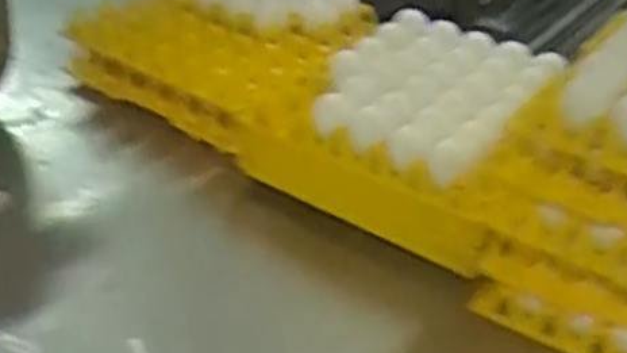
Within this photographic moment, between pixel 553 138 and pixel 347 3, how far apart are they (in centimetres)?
57.9

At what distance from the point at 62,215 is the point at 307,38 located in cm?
39.3

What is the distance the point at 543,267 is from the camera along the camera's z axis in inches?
31.64

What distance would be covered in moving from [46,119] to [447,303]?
1.749 ft

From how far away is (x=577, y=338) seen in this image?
813mm

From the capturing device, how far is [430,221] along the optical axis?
3.015 feet

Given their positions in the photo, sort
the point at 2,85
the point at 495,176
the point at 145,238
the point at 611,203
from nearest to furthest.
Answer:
the point at 611,203 < the point at 495,176 < the point at 145,238 < the point at 2,85

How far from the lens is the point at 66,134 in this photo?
1131 mm

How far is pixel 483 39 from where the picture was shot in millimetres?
1088

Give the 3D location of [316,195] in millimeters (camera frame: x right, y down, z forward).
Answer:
(4, 20, 990)

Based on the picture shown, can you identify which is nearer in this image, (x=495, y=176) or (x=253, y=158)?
(x=495, y=176)

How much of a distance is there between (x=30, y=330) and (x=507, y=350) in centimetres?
42.7

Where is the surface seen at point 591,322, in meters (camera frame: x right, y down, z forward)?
(0.247, 0.130, 0.810)

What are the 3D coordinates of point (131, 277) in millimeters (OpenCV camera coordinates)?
(-173, 97, 910)

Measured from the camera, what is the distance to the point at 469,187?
0.859m

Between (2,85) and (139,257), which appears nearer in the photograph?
(139,257)

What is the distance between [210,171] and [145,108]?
0.148m

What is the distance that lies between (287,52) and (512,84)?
1.032ft

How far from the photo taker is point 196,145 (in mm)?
1083

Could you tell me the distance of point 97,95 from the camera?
1.231 m

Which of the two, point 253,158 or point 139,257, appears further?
point 253,158

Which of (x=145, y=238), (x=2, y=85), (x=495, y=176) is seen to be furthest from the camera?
(x=2, y=85)

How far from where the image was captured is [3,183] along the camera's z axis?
997 mm
